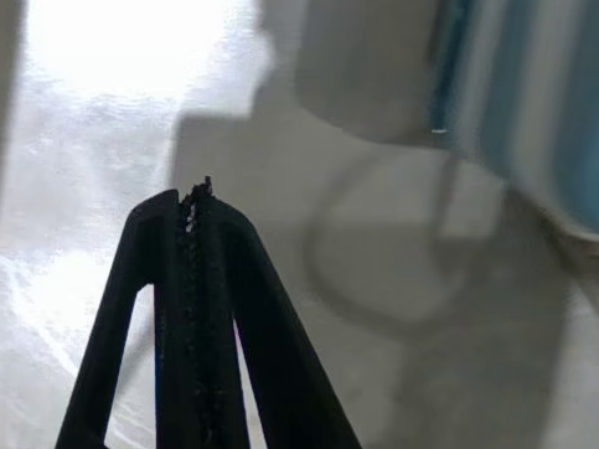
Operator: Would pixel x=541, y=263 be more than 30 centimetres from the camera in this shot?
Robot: yes
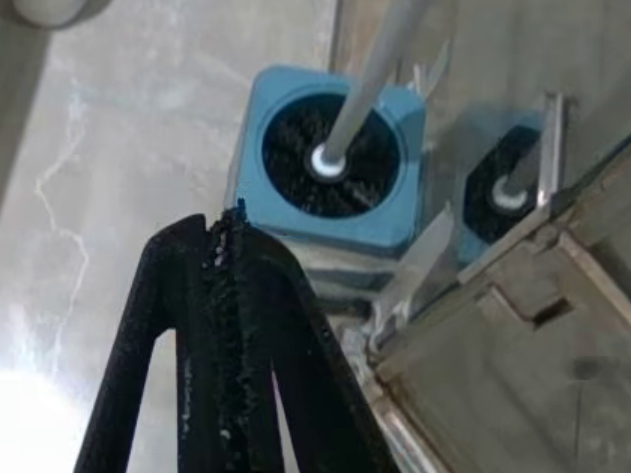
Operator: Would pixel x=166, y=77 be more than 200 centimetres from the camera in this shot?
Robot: no
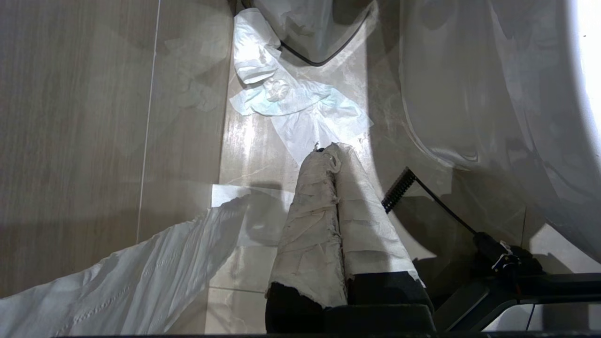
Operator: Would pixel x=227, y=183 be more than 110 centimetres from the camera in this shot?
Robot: no
